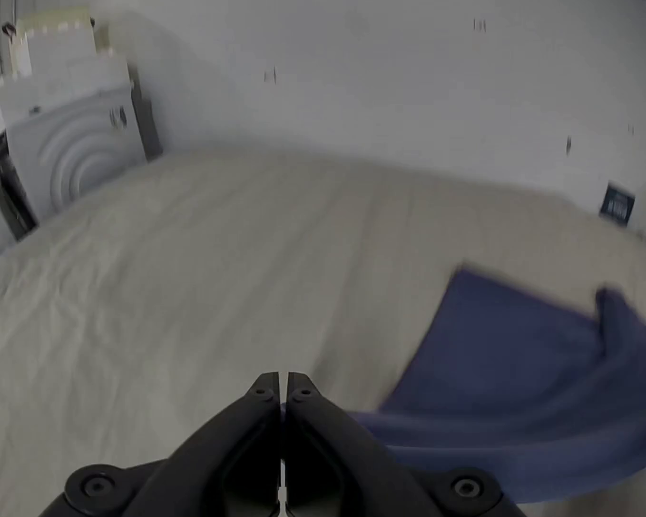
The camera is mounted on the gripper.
1. Out of the spot at [249, 165] and the spot at [346, 129], which one is the farther away?
spot at [346, 129]
2. How far is the spot at [477, 303] from where the picture was taken, in cm? Digits only.
30.4
3. How far is the spot at [317, 267] from me, looking through this camera, in cm? Digits only.
35.2
4. How far does the camera sit from the spot at [438, 347], in cm? Digits only.
25.8
